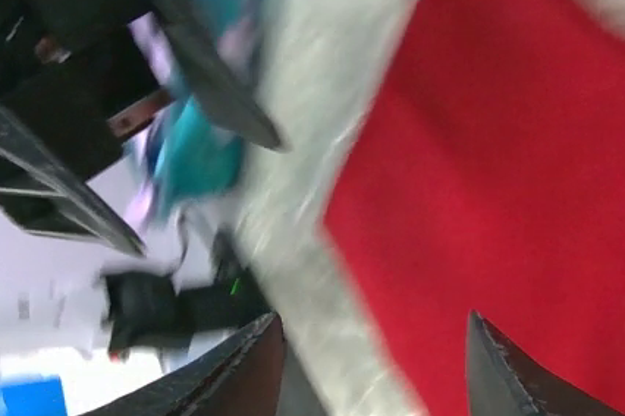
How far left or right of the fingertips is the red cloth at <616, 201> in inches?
Right: 4 in.
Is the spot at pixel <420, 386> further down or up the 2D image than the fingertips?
Down.
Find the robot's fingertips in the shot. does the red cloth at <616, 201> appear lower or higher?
Higher.
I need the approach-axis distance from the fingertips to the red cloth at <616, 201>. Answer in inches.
Around 3 in.
